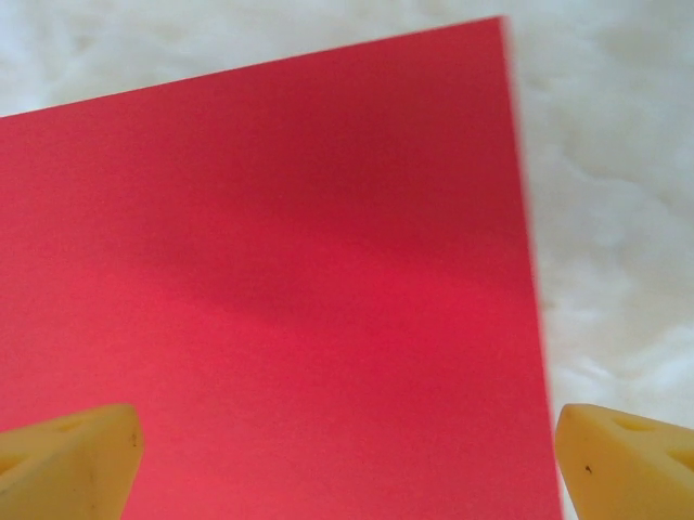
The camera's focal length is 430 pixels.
Find the real distance, not the image one, between point x=215, y=333 and point x=256, y=169. I need it in inches. Just the number.
=> 2.1
I want the one farther from the camera, point x=181, y=243 or point x=431, y=442.
=> point x=431, y=442
I want to know how far point x=505, y=420 is from the camera. I need it in inches. Just the number.
=> 6.0
Point x=384, y=275 — depth (inches)? Just the number.
=> 5.4
Point x=505, y=420 from point x=181, y=243, distance (inches)? Just the number.
=> 5.0
